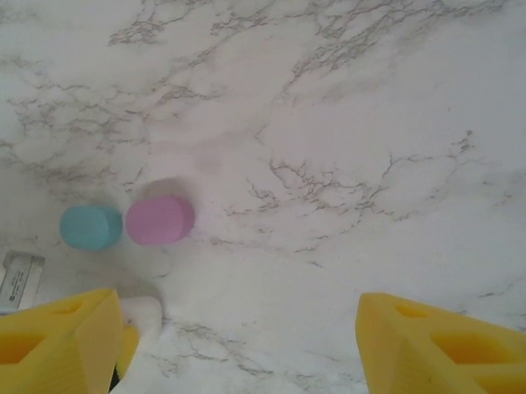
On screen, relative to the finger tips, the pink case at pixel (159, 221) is higher.
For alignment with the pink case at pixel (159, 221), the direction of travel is left.
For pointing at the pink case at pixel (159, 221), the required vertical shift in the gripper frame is down.
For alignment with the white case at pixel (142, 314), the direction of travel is left.
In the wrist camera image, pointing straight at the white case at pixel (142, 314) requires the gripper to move down.
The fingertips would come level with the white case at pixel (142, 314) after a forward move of 17 centimeters.
